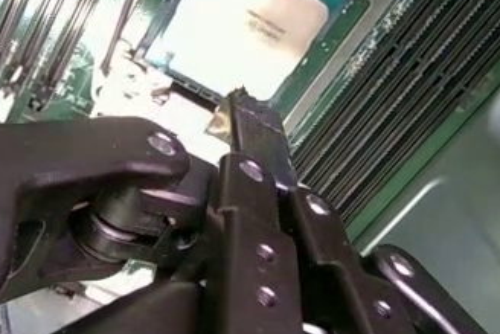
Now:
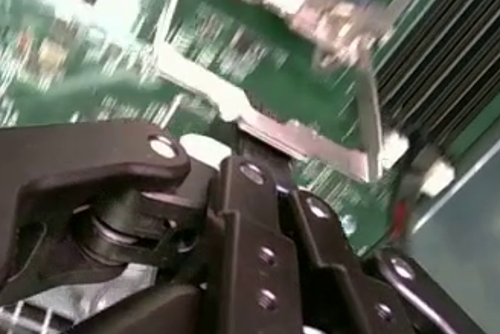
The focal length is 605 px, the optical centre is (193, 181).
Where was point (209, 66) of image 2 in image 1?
hidden
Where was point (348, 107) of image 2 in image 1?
hidden
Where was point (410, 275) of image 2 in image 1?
on the gripper
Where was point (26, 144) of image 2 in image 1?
on the gripper
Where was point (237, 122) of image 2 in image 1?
hidden
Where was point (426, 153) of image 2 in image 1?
hidden
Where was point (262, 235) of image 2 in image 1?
on the gripper
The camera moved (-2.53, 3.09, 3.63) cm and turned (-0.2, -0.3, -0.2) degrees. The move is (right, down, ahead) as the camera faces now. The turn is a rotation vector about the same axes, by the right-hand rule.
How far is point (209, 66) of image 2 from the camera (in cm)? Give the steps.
Same point in image 1: hidden, so can't triangulate
Depth by eye ≈ 19.5 cm
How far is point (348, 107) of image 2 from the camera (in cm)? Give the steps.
Same point in image 1: hidden, so can't triangulate
Depth by eye ≈ 20.3 cm
